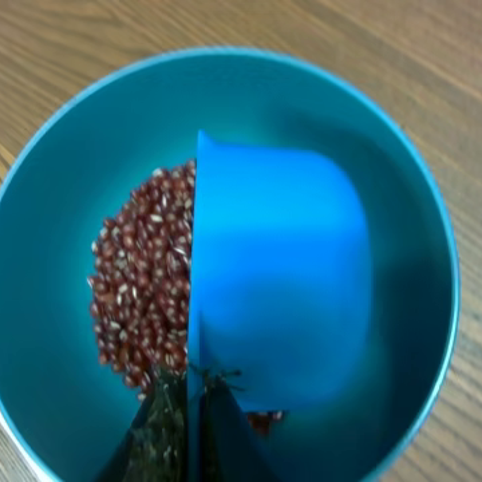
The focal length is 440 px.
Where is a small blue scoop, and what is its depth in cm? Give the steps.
Location: (280, 276)
Edges: (275, 410), (287, 149)
Size in the image = √((287 − 275)² + (410 − 149)²) = 261 px
Physical size ≈ 11.1 cm
Distance from the camera = focal length × physical size / size in the image = 440 × 11.1 / 261 = 18.7 cm
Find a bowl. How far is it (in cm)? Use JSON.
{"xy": [248, 94], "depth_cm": 18.1}
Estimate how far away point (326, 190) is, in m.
0.18
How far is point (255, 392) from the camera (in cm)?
17.6
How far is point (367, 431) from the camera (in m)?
0.15
